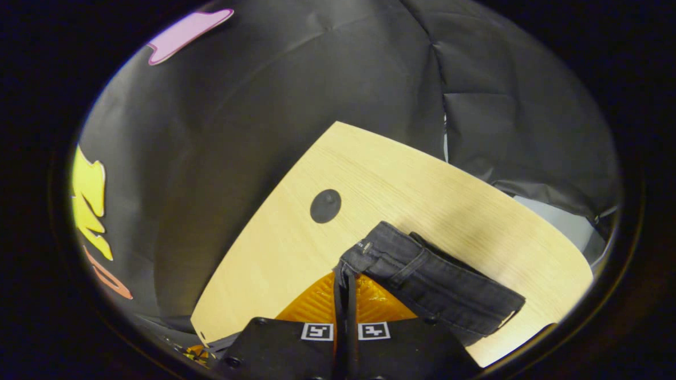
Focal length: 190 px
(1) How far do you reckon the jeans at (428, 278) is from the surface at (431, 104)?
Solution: It comes to 21.0 inches.
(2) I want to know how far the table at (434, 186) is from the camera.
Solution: Depth: 7.0 inches.
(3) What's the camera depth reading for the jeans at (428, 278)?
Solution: Roughly 4.9 inches.
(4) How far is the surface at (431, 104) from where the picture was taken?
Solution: Its depth is about 17.4 inches.
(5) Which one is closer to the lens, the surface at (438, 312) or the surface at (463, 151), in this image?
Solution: The surface at (438, 312), it seems.
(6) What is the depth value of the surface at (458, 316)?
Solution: The camera is 3.4 inches from the surface at (458, 316).
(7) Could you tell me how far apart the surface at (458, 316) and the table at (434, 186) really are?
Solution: About 5.9 inches.
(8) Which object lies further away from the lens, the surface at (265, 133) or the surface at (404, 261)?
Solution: Probably the surface at (265, 133).
